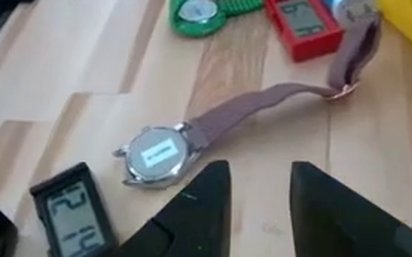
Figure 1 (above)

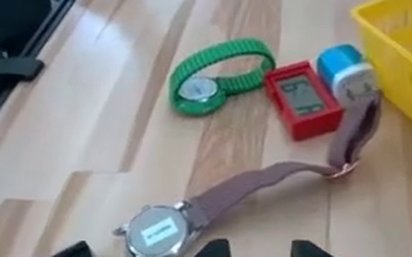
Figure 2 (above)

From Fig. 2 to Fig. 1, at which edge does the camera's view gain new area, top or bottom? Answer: bottom
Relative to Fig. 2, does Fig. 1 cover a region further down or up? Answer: down
